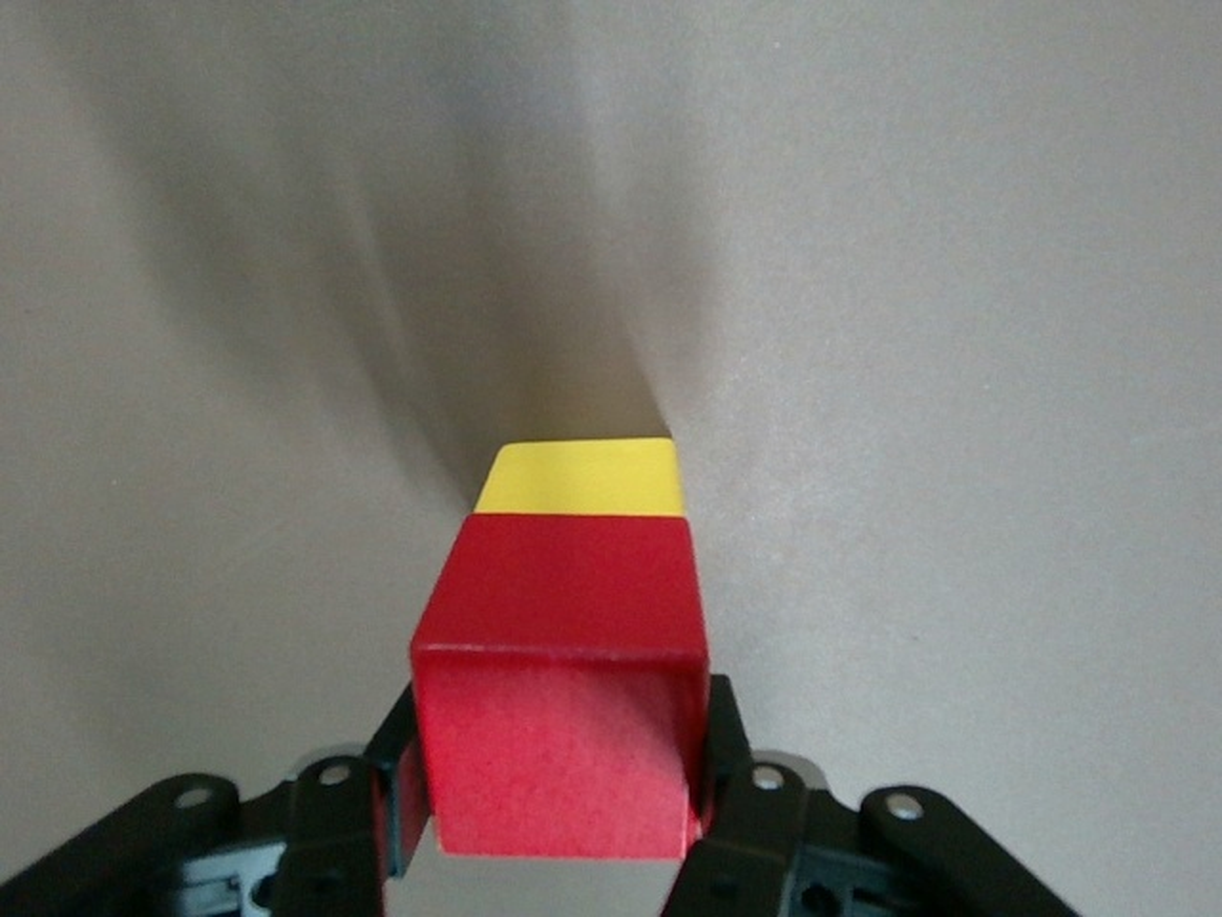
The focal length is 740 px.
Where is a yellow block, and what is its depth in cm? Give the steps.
Pixel: (579, 480)
Endpoints: (487, 477), (680, 477)
Span in the image = 680 - 487 = 193 px
Physical span ≈ 4.7 cm
Distance from the camera = focal length * physical span / span in the image = 740 * 4.7 / 193 = 18.0 cm
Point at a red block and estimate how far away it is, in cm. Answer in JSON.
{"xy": [556, 719], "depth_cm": 12.3}
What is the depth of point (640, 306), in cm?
18.8
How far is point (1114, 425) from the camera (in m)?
0.199
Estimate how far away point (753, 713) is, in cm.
24.0
